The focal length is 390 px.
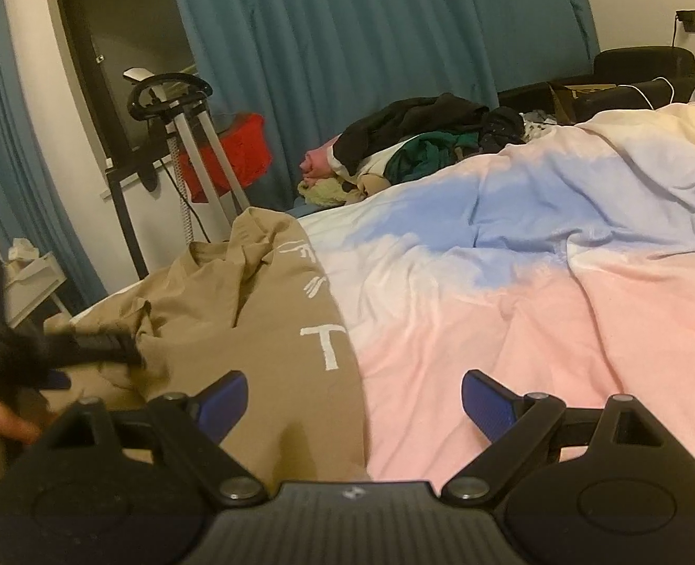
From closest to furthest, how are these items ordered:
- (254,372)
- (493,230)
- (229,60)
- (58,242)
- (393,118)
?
(254,372) < (493,230) < (393,118) < (229,60) < (58,242)

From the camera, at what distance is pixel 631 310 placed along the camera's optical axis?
199mm

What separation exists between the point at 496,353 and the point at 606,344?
6.9 centimetres

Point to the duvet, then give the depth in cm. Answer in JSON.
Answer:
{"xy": [532, 335], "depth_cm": 22.3}

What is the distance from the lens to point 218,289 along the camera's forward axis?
37.9 centimetres

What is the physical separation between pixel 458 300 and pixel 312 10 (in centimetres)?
145.9

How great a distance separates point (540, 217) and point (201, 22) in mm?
1465

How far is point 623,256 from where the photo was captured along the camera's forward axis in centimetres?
24.4

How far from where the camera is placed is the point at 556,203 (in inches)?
13.77

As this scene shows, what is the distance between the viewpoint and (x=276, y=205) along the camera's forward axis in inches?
58.13

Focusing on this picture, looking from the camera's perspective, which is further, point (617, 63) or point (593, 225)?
point (617, 63)

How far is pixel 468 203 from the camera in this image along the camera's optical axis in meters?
0.413

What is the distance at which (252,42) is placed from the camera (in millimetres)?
1259

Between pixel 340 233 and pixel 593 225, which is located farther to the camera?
pixel 340 233

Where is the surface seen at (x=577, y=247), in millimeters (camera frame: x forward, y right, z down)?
(279, 189, -29)

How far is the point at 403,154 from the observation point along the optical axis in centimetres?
107.4

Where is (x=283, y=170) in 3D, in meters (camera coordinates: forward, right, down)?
(1.447, -0.249, -0.434)

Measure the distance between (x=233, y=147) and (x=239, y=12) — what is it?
24.82 inches

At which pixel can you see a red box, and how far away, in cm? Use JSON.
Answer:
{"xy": [238, 151], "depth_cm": 112.7}
